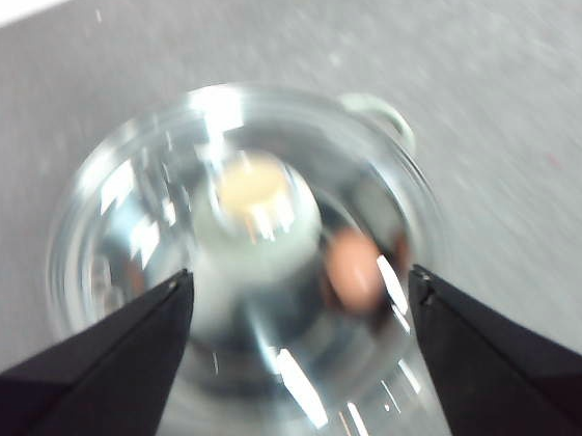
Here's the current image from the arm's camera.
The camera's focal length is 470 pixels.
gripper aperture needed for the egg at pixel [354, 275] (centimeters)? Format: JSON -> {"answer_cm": 3.8}
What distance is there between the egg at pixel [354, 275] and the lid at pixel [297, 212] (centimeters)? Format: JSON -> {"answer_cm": 10.1}
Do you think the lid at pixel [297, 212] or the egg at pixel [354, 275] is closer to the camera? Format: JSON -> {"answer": "lid"}
